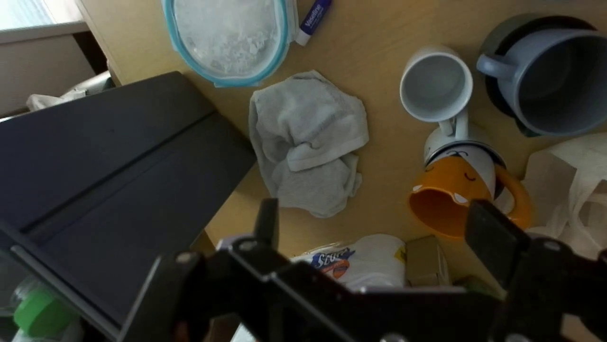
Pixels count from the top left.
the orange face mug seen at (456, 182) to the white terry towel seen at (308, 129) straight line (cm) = 20.6
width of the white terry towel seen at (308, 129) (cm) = 16.9
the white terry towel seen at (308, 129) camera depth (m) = 0.483
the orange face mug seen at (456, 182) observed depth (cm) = 36.4
